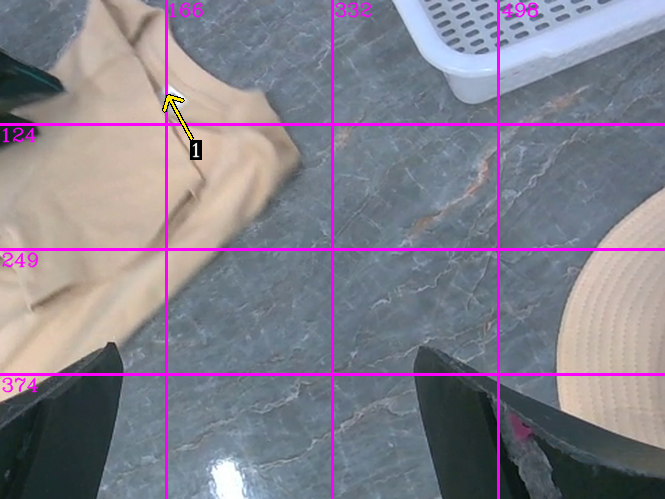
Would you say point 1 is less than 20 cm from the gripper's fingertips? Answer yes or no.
no
